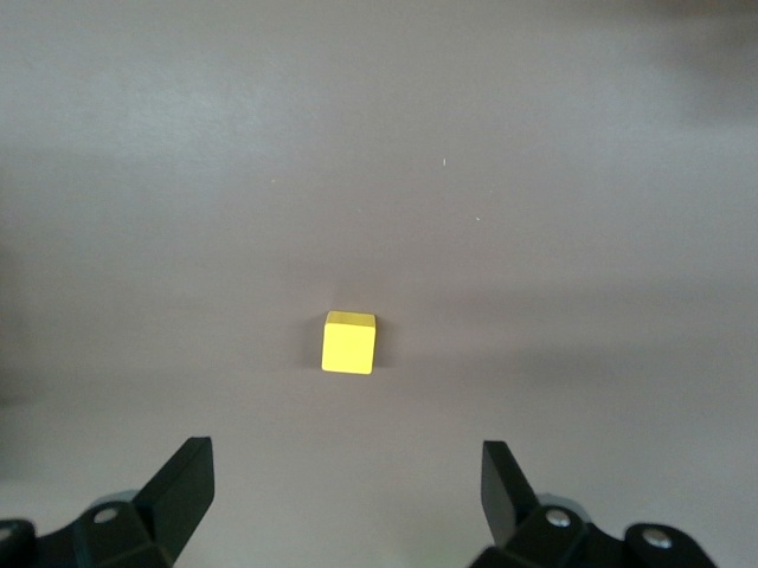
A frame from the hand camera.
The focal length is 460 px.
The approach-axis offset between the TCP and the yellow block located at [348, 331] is 11.0 inches.
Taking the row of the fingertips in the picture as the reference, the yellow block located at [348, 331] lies above it.
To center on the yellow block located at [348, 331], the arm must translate left.
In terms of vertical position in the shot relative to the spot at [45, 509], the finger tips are further up.
